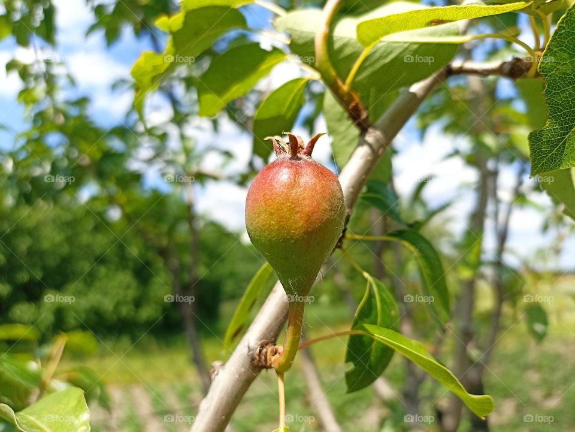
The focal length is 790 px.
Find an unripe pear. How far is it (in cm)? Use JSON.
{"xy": [294, 214], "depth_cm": 18.3}
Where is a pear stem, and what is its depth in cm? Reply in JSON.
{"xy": [291, 337], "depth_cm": 19.3}
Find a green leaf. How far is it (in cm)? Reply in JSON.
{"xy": [432, 367], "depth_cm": 21.4}
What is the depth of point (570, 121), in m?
0.201
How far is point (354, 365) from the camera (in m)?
0.250
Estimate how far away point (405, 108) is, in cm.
25.2
